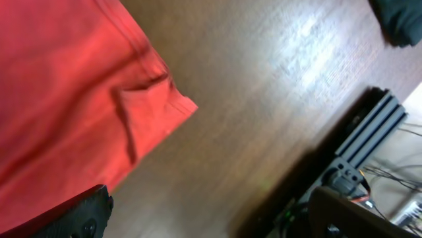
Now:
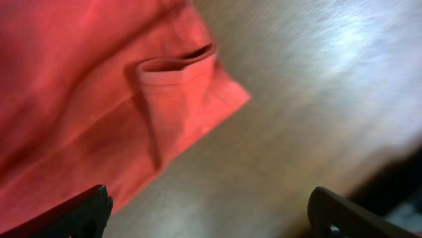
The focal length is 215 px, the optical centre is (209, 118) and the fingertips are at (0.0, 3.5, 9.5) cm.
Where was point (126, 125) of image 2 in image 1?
[110, 129]
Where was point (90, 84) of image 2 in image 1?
[84, 100]
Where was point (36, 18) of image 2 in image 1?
[50, 58]
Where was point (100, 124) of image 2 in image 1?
[92, 128]
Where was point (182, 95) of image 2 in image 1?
[148, 106]
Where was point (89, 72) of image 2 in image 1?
[84, 92]
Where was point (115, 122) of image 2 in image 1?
[102, 127]
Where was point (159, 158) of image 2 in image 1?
[134, 154]
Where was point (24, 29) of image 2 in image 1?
[41, 65]
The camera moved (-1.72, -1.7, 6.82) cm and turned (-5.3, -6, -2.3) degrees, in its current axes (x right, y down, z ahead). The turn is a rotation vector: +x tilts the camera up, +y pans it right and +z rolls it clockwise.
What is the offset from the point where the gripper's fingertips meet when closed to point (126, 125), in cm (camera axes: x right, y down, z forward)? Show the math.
Match in image 1: (110, 129)
Lens distortion: small
With the camera's turn undone = (110, 129) rotated by (5.3, 6, 2.3) degrees = (136, 106)
Shift in y = 106 - 125 = -19 px
Pixels from centre = 106 - 118 = -12 px
Depth = (focal length × move down - pixels from centre × move ahead) / shift = (215 × (-1.7) - (-12) × 6.82) / (-19) = (-365.5 - (-81.84)) / (-19) = -283.66 / (-19) = 14.9 cm
Right of the camera = (x - centre x) × depth / focal length = (126 - 209) × 14.9 / 215 = -5.8 cm
Down from the camera = (y - centre y) × depth / focal length = (125 - 118) × 14.9 / 215 = 0.5 cm
Offset = (right, down, depth) - fingertips = (-5.8, 0.5, 14.9) - (0.0, 3.5, 9.5) = (-5.8, -3.0, 5.4) cm
Is that point where the fingertips would close? no
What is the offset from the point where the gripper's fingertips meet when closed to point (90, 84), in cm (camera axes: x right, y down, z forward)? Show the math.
Match in image 1: (84, 100)
Lens distortion: small
With the camera's turn undone = (84, 100) rotated by (5.3, 6, 2.3) degrees = (112, 77)
Shift in x = 112 - 90 = 22 px
Pixels from centre = 112 - 209 = -97 px
Depth = (focal length × move right - pixels from centre × move ahead) / shift = (215 × (-1.72) - (-97) × 6.82) / 22 = (-369.8 - (-661.54)) / 22 = 291.74 / 22 = 13.3 cm
Right of the camera = (x - centre x) × depth / focal length = (90 - 209) × 13.3 / 215 = -7.4 cm
Down from the camera = (y - centre y) × depth / focal length = (84 - 118) × 13.3 / 215 = -2.1 cm
Offset = (right, down, depth) - fingertips = (-7.4, -2.1, 13.3) - (0.0, 3.5, 9.5) = (-7.4, -5.6, 3.8) cm
Is that point where the fingertips would close? no
